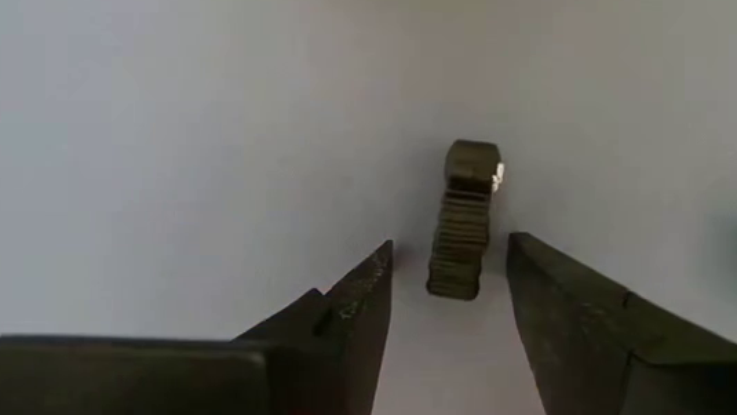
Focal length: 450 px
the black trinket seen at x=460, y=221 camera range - 4 in.
